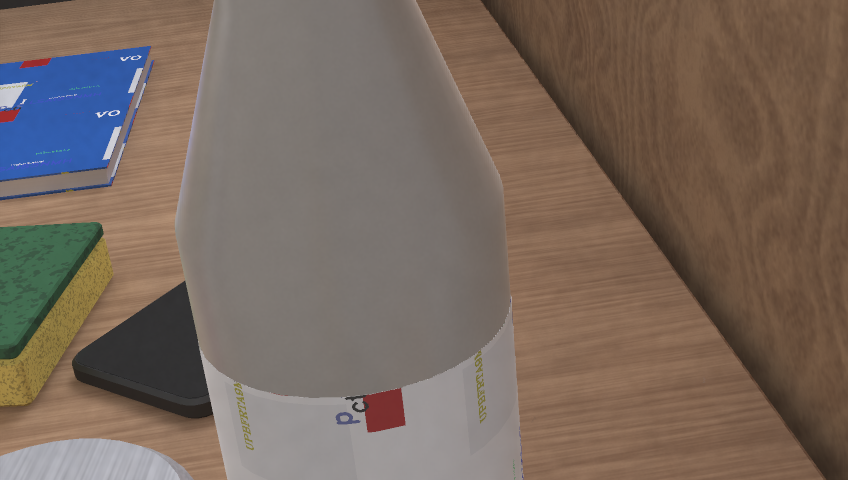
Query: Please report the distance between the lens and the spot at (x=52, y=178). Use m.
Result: The depth is 0.581 meters.
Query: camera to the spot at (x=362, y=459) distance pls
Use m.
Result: 0.200 meters.
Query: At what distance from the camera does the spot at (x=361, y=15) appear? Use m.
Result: 0.181 meters from the camera.
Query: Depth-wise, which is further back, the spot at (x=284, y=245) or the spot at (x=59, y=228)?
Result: The spot at (x=59, y=228) lies farther out.
